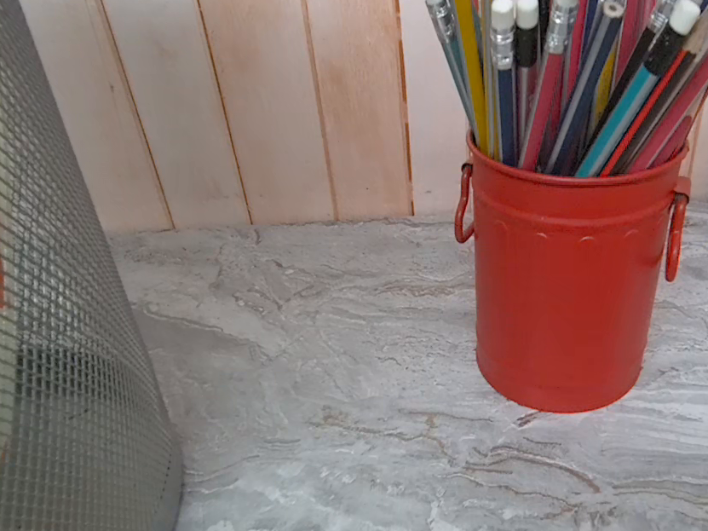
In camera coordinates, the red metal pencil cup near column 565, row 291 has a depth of 0.236 m.
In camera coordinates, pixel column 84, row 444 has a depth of 0.212 m.
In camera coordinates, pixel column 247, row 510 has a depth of 0.255 m.
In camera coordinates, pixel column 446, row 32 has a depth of 0.218 m.
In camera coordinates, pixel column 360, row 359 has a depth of 0.331 m.
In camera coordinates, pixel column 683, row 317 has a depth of 0.321 m.
